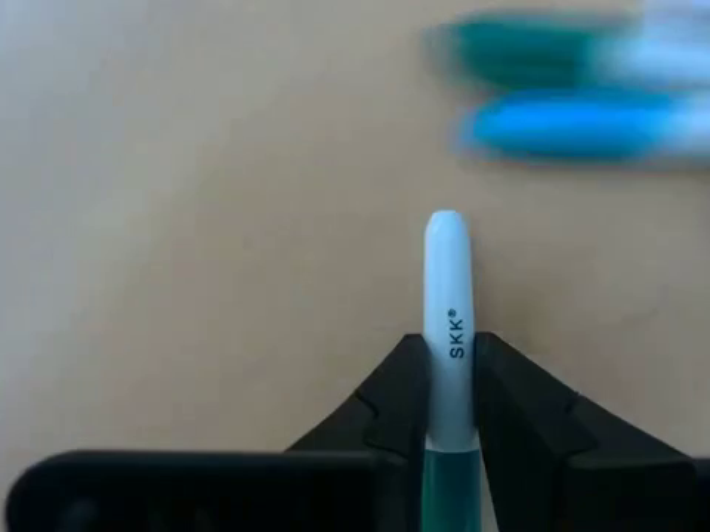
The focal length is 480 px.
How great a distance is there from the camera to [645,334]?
10.1cm

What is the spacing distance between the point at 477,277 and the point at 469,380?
40 mm

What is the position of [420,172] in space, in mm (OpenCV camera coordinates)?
(16, -23, 117)

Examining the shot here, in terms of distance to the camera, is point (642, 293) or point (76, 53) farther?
point (76, 53)

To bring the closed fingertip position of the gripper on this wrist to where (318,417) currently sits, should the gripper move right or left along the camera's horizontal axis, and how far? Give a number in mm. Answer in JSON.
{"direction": "left", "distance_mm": 27}

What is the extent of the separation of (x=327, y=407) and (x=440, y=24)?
0.10 meters

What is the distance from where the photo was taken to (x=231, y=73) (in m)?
0.13

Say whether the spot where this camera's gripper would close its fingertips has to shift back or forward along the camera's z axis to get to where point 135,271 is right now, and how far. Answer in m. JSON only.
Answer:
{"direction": "forward", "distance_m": 0.025}

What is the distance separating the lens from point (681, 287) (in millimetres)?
100

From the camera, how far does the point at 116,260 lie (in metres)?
0.14

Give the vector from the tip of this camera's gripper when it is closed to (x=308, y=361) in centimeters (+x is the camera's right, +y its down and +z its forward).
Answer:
(-2.9, 0.3, 1.2)

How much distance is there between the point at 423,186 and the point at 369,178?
0.55 inches

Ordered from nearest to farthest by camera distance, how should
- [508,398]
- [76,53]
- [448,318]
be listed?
[508,398]
[448,318]
[76,53]

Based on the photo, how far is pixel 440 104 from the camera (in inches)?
4.59

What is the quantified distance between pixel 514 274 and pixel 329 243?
0.149ft

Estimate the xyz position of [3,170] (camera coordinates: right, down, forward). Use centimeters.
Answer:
(-10.2, -2.8, 14.7)

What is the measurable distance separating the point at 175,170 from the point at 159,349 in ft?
0.16

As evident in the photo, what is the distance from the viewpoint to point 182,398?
0.418 ft

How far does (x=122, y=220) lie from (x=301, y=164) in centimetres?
5.3

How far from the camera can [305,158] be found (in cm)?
12.4

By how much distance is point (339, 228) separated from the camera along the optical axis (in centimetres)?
12.0

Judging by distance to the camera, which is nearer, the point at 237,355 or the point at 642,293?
the point at 642,293

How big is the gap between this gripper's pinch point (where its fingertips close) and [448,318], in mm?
14

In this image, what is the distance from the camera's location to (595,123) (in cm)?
9.8

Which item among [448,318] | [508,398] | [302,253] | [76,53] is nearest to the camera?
[508,398]

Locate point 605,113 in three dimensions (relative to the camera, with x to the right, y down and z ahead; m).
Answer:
(0.053, -0.032, 0.097)
